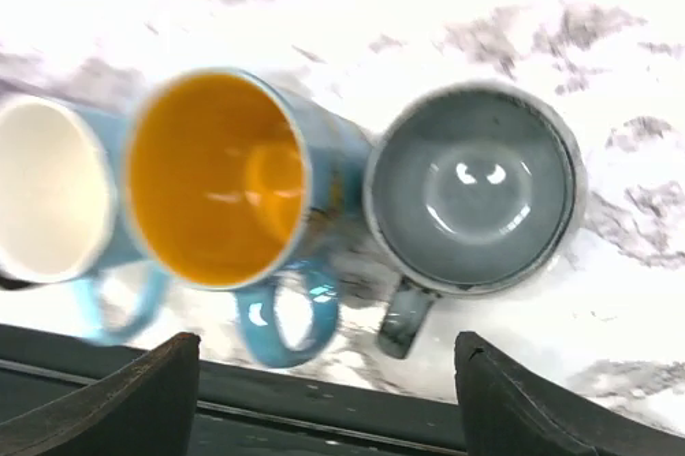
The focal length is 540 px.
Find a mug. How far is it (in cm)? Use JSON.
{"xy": [36, 156], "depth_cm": 25.2}
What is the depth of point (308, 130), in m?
0.196
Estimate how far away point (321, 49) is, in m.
0.302
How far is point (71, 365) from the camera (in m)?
0.393
